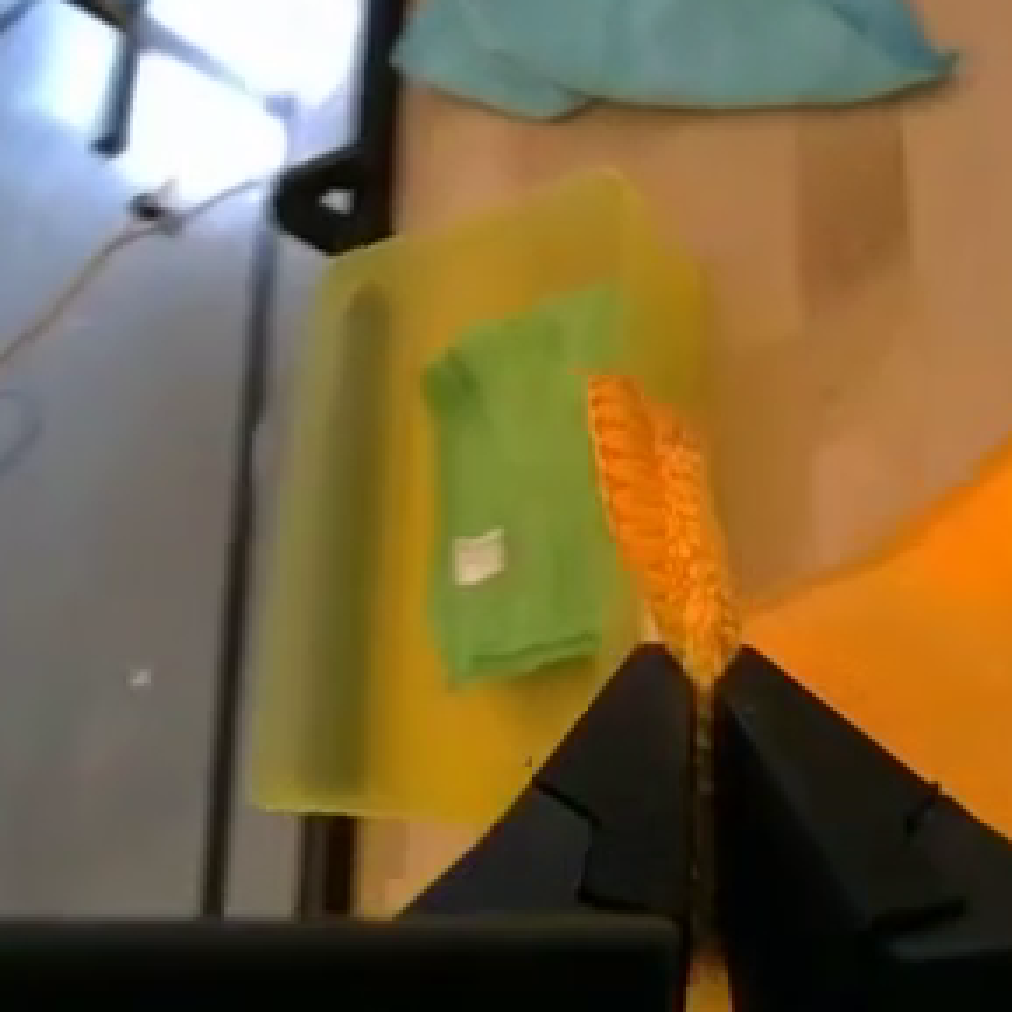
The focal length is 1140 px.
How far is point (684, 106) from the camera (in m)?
0.513
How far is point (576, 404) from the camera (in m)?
0.466
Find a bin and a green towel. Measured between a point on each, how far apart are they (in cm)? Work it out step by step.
Bin: at (320, 537), depth: about 54.4 cm
Green towel: at (488, 558), depth: about 47.8 cm
Offset across the image: about 8.7 cm
Depth offset = 54.4 - 47.8 = 6.6 cm
Total distance = sqrt(offset across the image^2 + depth offset^2) = sqrt(8.7^2 + 6.6^2) = 10.9 cm
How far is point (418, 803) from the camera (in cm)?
49.1
